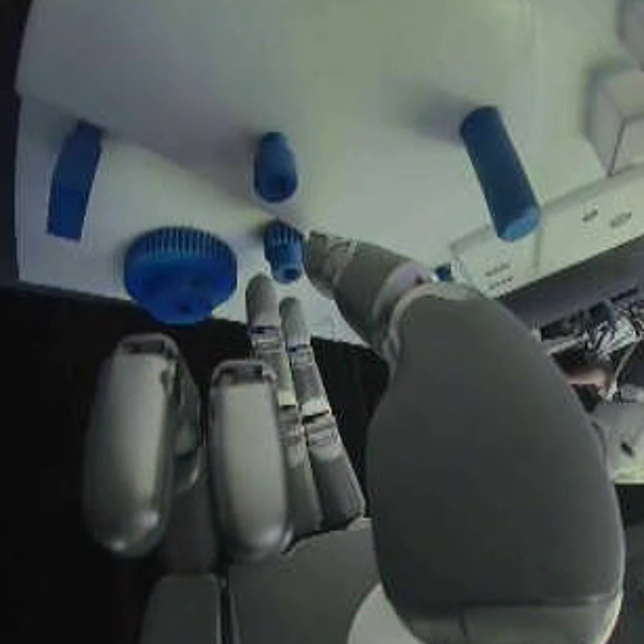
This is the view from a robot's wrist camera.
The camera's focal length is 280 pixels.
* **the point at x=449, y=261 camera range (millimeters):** 202
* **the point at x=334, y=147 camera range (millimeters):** 93
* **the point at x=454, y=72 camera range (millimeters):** 68
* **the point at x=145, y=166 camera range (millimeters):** 91
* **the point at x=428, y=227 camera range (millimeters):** 155
